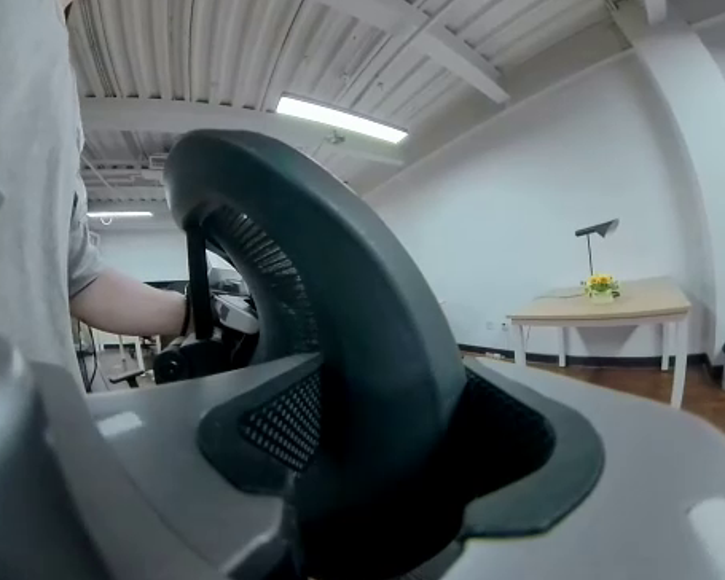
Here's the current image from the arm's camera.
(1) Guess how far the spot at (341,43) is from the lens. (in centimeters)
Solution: 128.8 cm.
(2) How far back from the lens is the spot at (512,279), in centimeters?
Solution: 213.1 cm.
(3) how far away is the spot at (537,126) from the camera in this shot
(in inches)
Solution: 59.5 in.
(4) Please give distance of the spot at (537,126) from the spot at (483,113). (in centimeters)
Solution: 60.3 cm.
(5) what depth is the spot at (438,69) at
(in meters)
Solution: 1.560 m.
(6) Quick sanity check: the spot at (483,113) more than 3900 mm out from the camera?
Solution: No.
